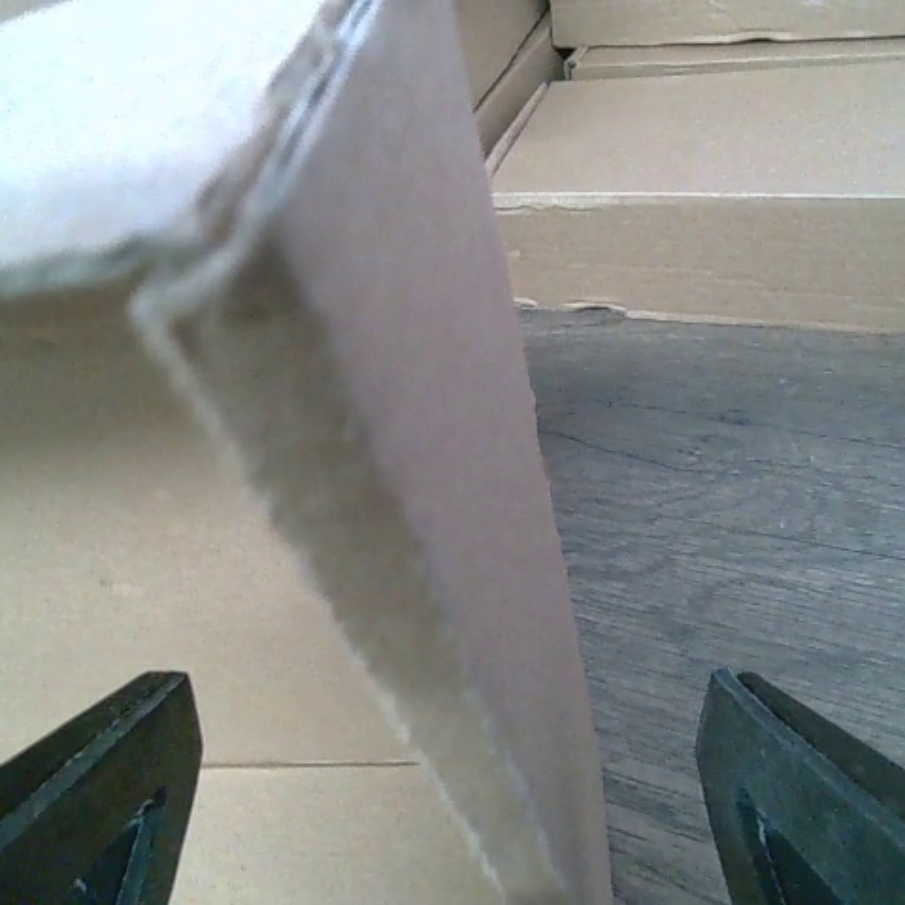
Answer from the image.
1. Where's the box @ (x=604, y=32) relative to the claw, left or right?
right
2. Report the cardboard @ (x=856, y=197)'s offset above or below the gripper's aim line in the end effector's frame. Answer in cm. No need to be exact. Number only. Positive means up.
5
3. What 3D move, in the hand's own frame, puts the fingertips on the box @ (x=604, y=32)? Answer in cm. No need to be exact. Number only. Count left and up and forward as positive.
-7, 10, 32
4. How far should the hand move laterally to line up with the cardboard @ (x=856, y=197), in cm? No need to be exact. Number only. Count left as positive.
-13
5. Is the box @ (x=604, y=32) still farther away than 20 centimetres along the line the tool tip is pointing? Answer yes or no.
Yes.
